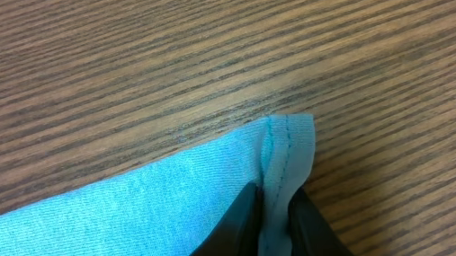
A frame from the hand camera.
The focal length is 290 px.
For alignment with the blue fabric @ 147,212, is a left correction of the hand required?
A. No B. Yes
B. Yes
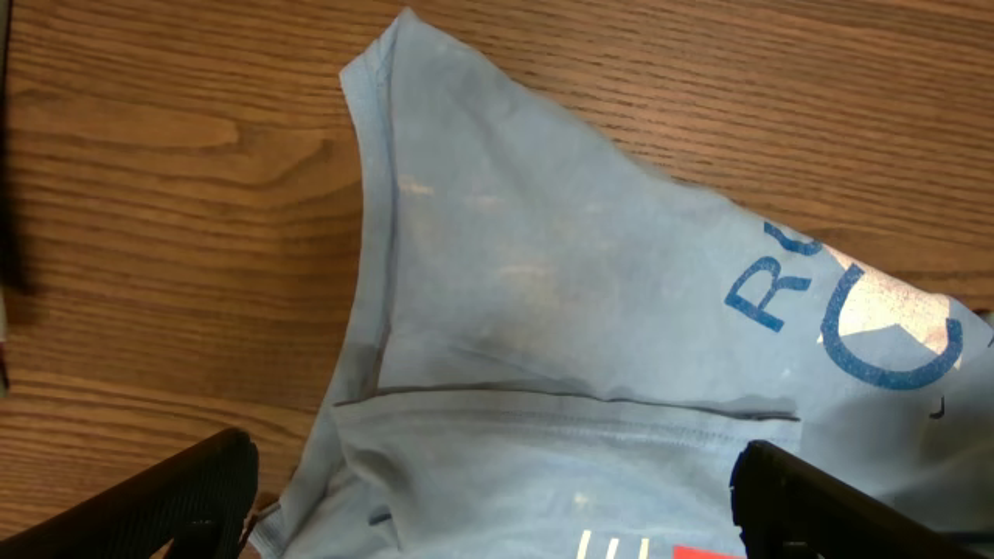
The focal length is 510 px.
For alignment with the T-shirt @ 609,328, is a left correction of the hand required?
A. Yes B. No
B. No
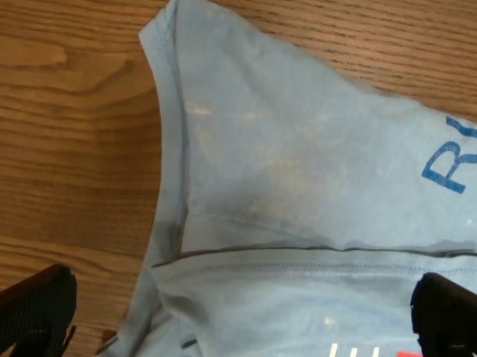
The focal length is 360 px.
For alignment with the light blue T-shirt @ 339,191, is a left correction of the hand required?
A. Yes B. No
B. No
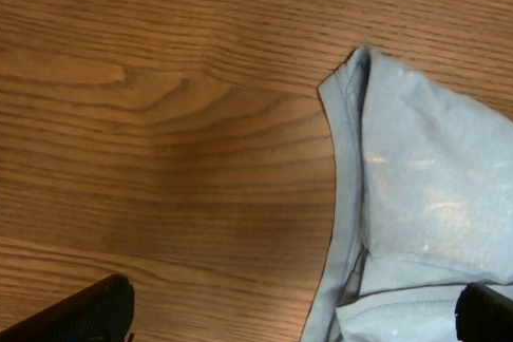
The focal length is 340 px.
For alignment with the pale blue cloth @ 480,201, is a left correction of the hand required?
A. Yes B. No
B. No
